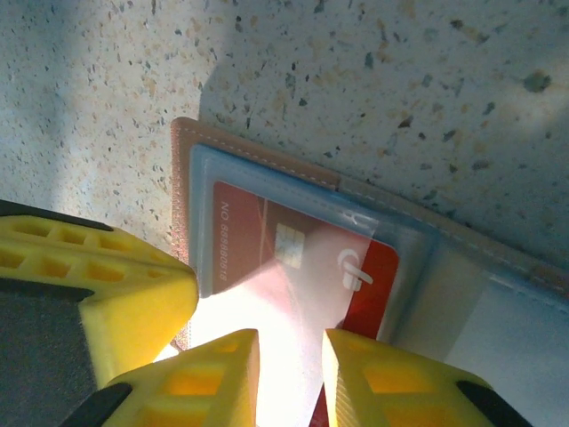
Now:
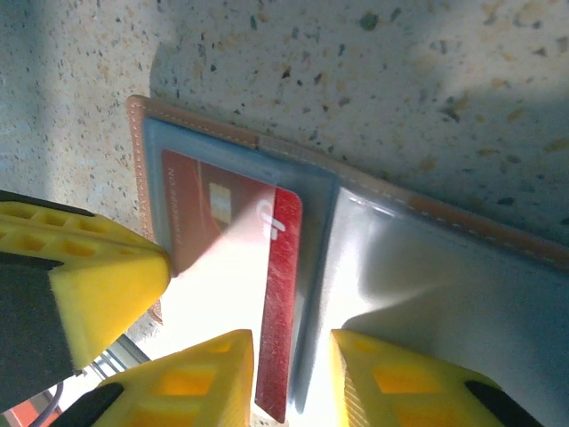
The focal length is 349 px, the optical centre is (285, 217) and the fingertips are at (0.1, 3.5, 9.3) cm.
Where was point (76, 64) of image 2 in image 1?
[113, 72]
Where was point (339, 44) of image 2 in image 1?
[486, 102]
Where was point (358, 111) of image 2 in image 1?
[499, 179]
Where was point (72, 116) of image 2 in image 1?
[99, 127]
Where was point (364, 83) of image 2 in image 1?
[513, 149]
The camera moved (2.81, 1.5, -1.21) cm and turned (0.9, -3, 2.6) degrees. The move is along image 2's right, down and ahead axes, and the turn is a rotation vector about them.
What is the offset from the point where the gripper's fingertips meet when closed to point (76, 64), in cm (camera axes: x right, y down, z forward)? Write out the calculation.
Same point in image 1: (113, 72)
Lens distortion: small
With the camera's turn undone = (113, 72) rotated by (-0.9, 3, -2.6) degrees = (130, 89)
Disparity in x = 130 - 76 = 54 px
Pixels from centre = 130 - 285 = -155 px
Depth = (focal length · move right - pixels from centre · move ahead) / disparity = (349 · 2.81 - (-155) · (-1.21)) / 54 = (980.69 - 187.55) / 54 = 793.14 / 54 = 14.7 cm
Right of the camera = (x - centre x) · depth / focal length = (76 - 285) · 14.7 / 349 = -8.8 cm
Down from the camera = (y - centre y) · depth / focal length = (64 - 217) · 14.7 / 349 = -6.4 cm
Offset = (right, down, depth) - fingertips = (-8.8, -6.4, 14.7) - (0.1, 3.5, 9.3) = (-8.9, -9.9, 5.4) cm
If I closed now, would that point be between the fingertips? no
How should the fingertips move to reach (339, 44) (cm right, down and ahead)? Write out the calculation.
Same point in image 1: (486, 102)
Lens distortion: small
With the camera's turn undone = (486, 102) rotated by (-0.9, 3, -2.6) degrees = (504, 95)
Disparity in x = 504 - 339 = 165 px
Pixels from centre = 504 - 285 = 219 px
Depth = (focal length · move right - pixels from centre · move ahead) / disparity = (349 · 2.81 - 219 · (-1.21)) / 165 = (980.69 - (-264.99)) / 165 = 1245.68 / 165 = 7.5 cm
Right of the camera = (x - centre x) · depth / focal length = (339 - 285) · 7.5 / 349 = 1.2 cm
Down from the camera = (y - centre y) · depth / focal length = (44 - 217) · 7.5 / 349 = -3.7 cm
Offset = (right, down, depth) - fingertips = (1.2, -3.7, 7.5) - (0.1, 3.5, 9.3) = (1.1, -7.2, -1.8) cm
If I closed now, would that point be between the fingertips? no
